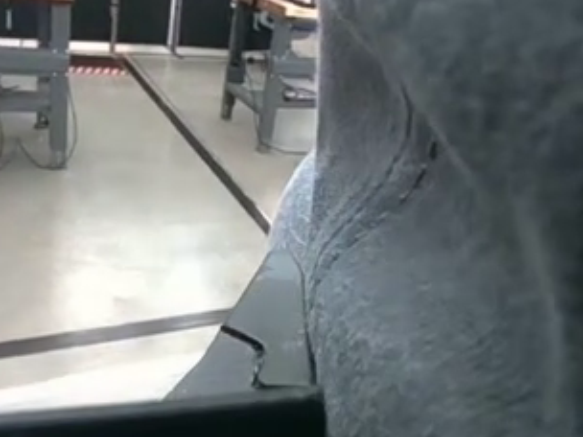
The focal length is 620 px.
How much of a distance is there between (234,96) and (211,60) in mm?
1048

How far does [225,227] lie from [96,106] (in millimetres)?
1539

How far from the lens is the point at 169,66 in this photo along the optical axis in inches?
183.30

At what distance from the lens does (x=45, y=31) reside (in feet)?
8.550

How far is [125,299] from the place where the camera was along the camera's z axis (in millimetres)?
2054

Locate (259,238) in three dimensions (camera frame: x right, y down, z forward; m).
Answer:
(-0.130, 0.080, 2.578)

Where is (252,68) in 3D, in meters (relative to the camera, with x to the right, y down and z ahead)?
(-0.240, -0.924, 3.760)

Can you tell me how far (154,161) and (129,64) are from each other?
67.40 inches

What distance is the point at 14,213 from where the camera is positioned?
2.426 m

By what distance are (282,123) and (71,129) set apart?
1.194 meters

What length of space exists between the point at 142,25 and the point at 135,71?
33.0 cm

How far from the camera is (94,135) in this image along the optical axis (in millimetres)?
3259

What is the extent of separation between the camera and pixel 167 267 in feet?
7.447

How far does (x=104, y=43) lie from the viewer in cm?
427.8

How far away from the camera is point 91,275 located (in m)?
2.144

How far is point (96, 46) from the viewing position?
4270mm

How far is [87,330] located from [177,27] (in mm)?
3042

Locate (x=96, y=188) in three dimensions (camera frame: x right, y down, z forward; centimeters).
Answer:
(-85.2, -13.3, 272.2)
